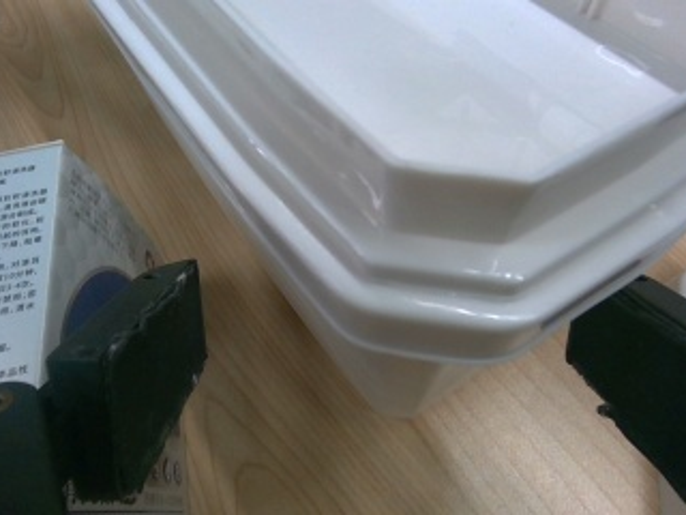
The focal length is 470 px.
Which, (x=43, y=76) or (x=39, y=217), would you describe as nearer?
(x=39, y=217)

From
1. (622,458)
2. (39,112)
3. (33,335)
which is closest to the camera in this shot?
(33,335)

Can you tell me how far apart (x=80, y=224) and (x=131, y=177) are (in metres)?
0.117

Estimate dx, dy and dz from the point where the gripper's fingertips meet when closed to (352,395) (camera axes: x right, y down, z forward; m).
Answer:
(-0.006, 0.045, 0.061)

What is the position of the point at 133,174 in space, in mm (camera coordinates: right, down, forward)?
(-104, -41, 231)

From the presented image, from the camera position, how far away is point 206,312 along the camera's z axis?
19.4 cm

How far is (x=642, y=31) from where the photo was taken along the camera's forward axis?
0.185m

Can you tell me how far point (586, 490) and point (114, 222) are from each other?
0.578ft

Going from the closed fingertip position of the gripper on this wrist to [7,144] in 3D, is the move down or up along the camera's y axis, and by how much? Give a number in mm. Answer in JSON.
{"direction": "up", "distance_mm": 66}

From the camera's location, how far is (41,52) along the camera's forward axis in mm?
282

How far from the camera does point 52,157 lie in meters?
0.122

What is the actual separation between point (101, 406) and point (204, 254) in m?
0.145

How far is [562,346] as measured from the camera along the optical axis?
178 millimetres

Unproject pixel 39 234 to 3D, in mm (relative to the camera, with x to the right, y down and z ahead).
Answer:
(-72, -5, 110)

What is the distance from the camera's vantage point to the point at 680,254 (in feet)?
0.635

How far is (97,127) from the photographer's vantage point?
0.816 ft

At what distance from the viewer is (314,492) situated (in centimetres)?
15.9

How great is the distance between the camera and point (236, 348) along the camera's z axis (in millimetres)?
185

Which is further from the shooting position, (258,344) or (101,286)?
(258,344)

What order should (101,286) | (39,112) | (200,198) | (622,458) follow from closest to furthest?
1. (101,286)
2. (622,458)
3. (200,198)
4. (39,112)

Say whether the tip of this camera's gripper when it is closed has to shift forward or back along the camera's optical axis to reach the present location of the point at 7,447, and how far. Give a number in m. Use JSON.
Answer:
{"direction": "back", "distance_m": 0.057}

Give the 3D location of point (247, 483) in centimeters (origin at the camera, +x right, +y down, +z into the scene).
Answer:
(-3.3, 7.9, 16.2)

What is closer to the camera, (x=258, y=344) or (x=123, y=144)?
(x=258, y=344)

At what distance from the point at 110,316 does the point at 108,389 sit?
0.015 metres

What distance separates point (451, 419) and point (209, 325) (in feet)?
0.332

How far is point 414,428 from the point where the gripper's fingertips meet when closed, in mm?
79
